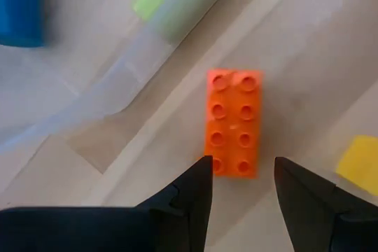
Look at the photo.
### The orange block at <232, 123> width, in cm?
3.1cm.

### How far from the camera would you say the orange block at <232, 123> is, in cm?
13.2cm.

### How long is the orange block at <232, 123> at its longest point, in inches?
2.5in.

